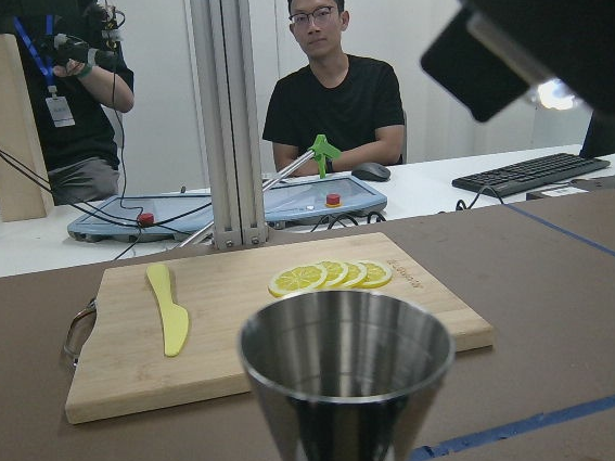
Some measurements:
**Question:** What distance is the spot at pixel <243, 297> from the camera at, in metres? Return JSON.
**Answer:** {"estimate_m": 0.478}

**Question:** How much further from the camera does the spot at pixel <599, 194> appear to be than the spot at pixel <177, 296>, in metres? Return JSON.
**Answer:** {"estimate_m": 0.304}

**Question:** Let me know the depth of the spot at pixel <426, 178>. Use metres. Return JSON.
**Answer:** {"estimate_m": 1.313}

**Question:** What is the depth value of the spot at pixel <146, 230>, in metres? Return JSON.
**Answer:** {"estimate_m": 0.943}

